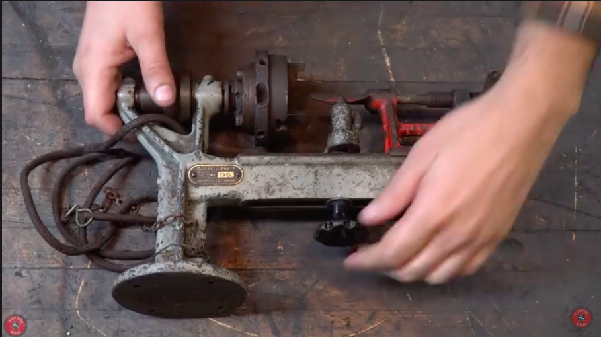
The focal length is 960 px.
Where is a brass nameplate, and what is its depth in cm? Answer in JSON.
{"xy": [215, 174], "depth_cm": 85.2}
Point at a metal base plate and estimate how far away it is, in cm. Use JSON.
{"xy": [180, 289], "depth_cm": 81.7}
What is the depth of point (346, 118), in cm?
87.9
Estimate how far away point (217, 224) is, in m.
0.904
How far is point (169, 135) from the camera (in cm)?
86.5
